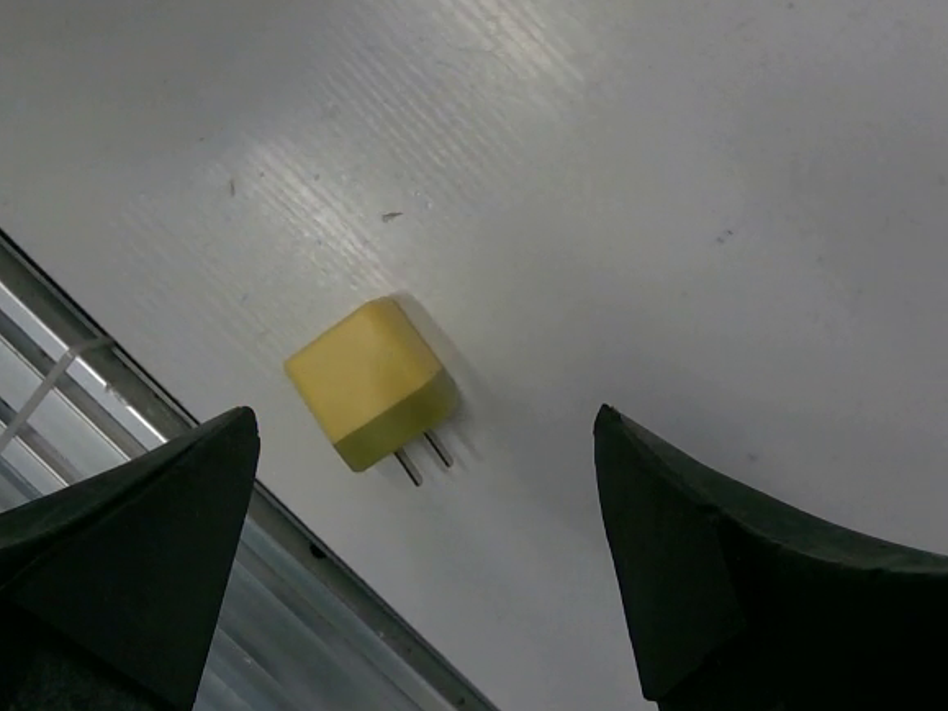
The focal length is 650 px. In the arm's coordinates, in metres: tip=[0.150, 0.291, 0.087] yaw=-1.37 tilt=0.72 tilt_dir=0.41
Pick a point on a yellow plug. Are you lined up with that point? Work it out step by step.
Yellow plug: pixel (375, 387)
Where the gripper would land if lowered vertically: (473, 359)
Offset right in the picture ≈ -0.026 m
Offset up in the picture ≈ -0.004 m
Picture right, in the arm's axes = (cos(yaw), sin(yaw)) = (cos(-1.37), sin(-1.37)) = (0.199, -0.980)
Picture up, in the arm's axes = (-sin(yaw), cos(yaw)) = (0.980, 0.199)
Move = offset right * picture right + offset up * picture up = -0.026 * (0.199, -0.980) + (-0.004) * (0.980, 0.199) = (-0.009, 0.025) m
New position = tip + move = (0.150, 0.291) + (-0.009, 0.025) = (0.141, 0.316) m
Length of the move = sqrt((-0.009)^2 + 0.025^2) = 0.027 m
Lined up (within 0.02 m)? 0.027 >= 0.02, so no
